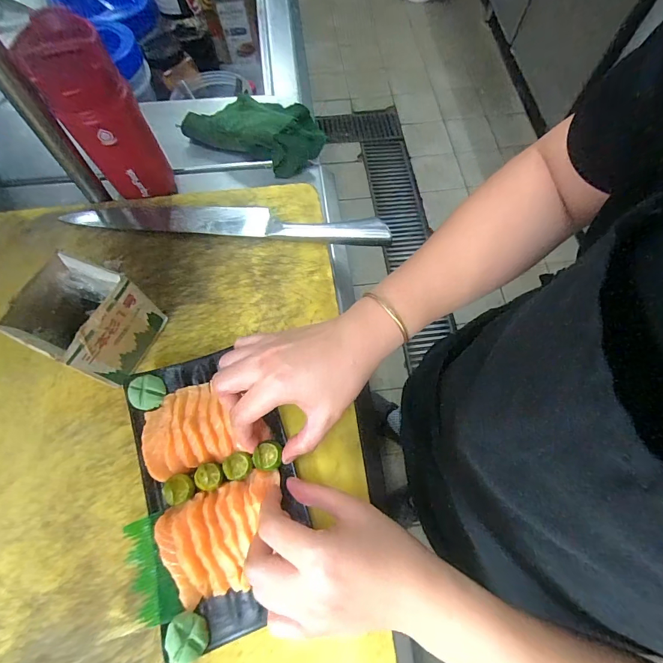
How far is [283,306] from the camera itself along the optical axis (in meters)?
0.398

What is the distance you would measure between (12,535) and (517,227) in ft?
1.547

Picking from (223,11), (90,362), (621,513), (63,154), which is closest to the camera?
(621,513)

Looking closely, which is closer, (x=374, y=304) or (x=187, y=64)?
(x=374, y=304)

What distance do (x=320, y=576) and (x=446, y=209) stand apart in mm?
1521

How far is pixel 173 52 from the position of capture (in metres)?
0.644

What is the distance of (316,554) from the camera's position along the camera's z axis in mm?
226

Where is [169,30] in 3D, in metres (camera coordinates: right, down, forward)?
(-0.299, -0.555, 0.697)

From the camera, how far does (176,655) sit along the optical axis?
0.831 ft

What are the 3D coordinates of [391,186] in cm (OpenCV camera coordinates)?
(25.1, -60.2, 157.2)

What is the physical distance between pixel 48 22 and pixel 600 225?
461mm

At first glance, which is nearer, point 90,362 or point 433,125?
point 90,362

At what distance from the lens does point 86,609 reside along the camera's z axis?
0.960 feet

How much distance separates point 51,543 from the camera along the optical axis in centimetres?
31.0

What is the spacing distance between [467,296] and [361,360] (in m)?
0.099

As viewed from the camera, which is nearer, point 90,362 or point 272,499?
point 272,499

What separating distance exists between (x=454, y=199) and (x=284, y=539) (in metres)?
1.551

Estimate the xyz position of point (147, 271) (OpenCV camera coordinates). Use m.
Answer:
(-0.200, -0.065, 0.412)

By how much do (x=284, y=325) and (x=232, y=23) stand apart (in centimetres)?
73.5

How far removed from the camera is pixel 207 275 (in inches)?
16.15

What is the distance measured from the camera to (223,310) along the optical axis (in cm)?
39.3

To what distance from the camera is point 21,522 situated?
0.315 meters

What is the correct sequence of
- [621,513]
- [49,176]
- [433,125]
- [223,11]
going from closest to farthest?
1. [621,513]
2. [49,176]
3. [223,11]
4. [433,125]
